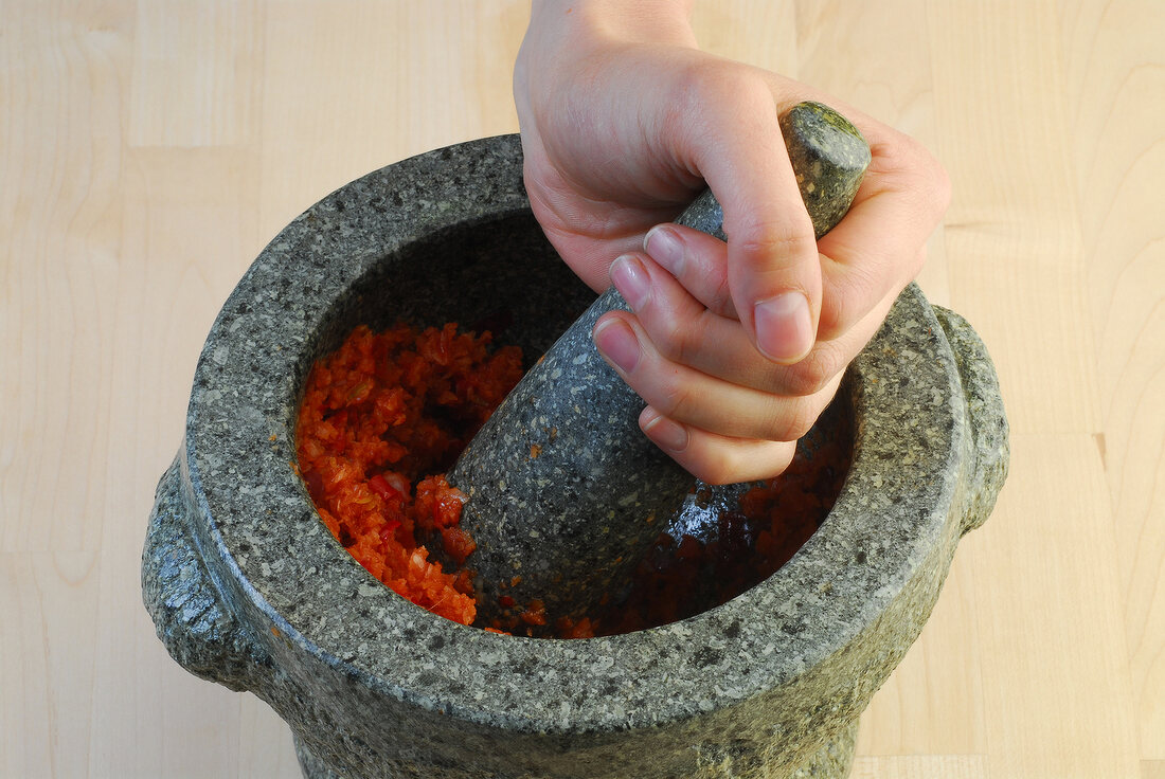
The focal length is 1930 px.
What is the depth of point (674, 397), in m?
0.46
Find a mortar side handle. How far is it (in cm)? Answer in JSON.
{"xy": [194, 600], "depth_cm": 48.2}
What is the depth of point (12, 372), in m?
0.68
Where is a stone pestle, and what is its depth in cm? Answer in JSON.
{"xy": [593, 442], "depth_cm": 48.4}
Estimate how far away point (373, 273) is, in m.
0.51
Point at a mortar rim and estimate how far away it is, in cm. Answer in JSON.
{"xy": [419, 619], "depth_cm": 45.1}
